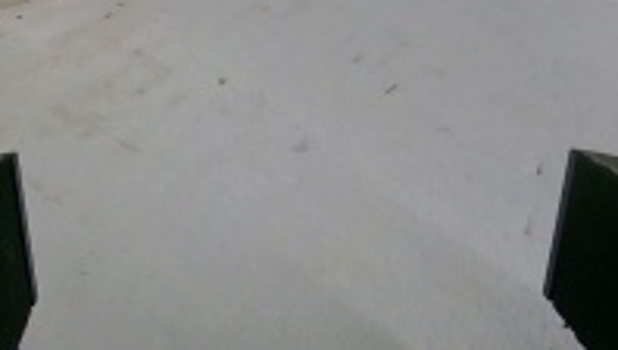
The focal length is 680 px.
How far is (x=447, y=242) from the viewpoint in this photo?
146 millimetres

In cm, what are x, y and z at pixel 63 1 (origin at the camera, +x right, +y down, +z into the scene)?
(-7.4, -5.3, 20.3)

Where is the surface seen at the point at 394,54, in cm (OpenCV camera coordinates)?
(2.3, -3.2, 19.1)

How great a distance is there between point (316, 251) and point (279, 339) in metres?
0.023

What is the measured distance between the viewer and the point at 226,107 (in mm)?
173

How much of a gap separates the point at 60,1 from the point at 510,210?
0.143 meters

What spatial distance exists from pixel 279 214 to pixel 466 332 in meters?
0.046

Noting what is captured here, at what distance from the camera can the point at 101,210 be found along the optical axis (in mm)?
147

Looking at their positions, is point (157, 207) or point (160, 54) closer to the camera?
point (157, 207)

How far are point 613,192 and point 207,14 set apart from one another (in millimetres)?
136

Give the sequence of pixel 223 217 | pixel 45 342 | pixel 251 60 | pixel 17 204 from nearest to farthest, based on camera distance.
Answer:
1. pixel 17 204
2. pixel 45 342
3. pixel 223 217
4. pixel 251 60

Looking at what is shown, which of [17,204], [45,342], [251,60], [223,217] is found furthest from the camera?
[251,60]

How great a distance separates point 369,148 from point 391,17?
55 millimetres

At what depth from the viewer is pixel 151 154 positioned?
160 mm

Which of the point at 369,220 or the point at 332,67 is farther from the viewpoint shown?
the point at 332,67

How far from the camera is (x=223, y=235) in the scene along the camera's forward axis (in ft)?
0.472

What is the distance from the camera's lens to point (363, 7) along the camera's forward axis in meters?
0.206

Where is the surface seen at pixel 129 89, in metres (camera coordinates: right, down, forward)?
(-0.047, -0.022, 0.176)

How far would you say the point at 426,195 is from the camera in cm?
15.5

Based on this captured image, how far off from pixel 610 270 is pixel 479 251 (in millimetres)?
49

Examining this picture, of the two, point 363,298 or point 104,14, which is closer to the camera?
point 363,298

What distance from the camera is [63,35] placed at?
19.1 centimetres

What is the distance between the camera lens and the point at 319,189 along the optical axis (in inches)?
6.09
